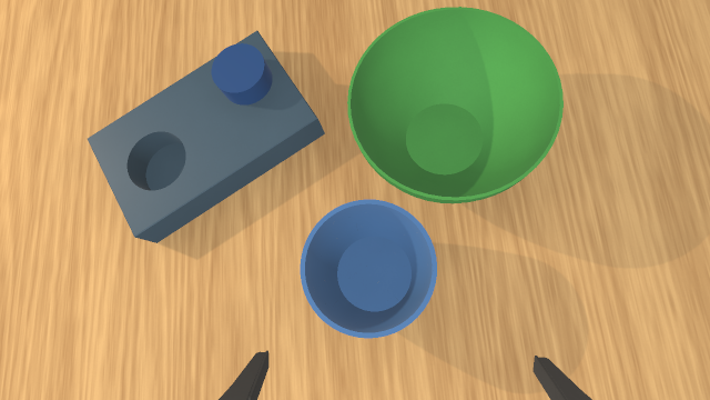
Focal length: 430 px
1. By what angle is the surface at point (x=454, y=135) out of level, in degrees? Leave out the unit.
0
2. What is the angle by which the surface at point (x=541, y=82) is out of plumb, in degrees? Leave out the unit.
13
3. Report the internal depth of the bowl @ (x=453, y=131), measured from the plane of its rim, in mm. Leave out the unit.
44
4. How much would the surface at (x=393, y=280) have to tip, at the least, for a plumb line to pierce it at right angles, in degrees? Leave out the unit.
0
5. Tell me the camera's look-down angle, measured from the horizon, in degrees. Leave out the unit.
74
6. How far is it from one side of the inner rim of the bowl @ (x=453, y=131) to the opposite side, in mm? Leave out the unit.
84
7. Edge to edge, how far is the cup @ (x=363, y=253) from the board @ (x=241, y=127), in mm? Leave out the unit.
52
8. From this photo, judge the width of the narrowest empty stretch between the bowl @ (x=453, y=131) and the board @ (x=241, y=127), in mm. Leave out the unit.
25
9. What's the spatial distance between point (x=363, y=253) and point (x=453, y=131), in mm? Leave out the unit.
77
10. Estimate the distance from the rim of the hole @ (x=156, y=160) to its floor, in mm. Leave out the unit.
16
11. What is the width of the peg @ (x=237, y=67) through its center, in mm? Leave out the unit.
27
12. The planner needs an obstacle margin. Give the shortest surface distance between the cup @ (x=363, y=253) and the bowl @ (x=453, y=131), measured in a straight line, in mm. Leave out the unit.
6
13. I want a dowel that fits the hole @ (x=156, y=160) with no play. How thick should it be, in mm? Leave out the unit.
31
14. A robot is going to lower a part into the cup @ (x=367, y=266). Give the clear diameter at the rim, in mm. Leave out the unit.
51
